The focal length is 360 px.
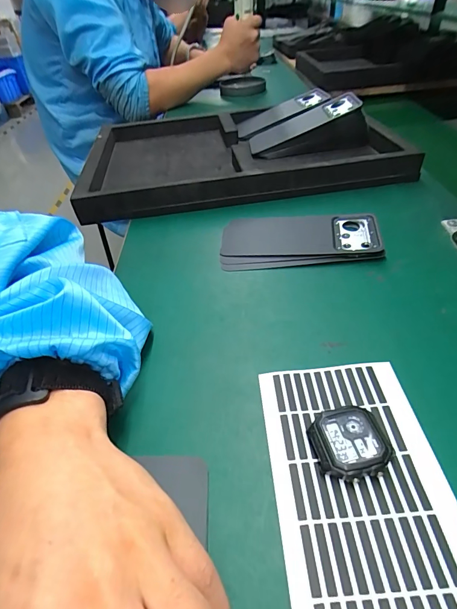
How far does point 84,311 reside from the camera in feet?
0.75

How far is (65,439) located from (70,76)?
87.3 centimetres

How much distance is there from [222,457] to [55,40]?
0.89 meters

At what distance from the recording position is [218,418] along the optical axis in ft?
0.77

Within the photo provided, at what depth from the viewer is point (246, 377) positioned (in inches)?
10.10

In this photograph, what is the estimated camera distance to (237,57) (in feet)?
2.60

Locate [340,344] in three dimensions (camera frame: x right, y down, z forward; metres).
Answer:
(0.086, 0.031, 0.272)

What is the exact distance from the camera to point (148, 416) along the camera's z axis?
239mm

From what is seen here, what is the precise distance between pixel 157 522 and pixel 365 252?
0.28 metres

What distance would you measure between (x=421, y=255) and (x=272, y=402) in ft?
0.71

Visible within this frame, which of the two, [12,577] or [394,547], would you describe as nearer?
[12,577]

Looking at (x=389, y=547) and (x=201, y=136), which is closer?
(x=389, y=547)

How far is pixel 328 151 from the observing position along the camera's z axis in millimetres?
516

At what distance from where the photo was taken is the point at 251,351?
275 mm

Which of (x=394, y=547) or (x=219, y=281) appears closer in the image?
(x=394, y=547)

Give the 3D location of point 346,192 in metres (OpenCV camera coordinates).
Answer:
(0.148, -0.140, 0.443)

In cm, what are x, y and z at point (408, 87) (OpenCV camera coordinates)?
(34.1, -41.0, 67.2)

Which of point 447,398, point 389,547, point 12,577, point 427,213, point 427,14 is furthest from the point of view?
point 427,14

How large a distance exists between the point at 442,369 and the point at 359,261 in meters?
0.13

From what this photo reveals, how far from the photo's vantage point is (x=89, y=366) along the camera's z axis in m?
0.22

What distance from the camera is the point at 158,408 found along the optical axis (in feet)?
0.80

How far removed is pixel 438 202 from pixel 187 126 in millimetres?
436

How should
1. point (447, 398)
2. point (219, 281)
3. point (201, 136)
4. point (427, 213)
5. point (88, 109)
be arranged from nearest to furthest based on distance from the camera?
point (447, 398), point (219, 281), point (427, 213), point (201, 136), point (88, 109)
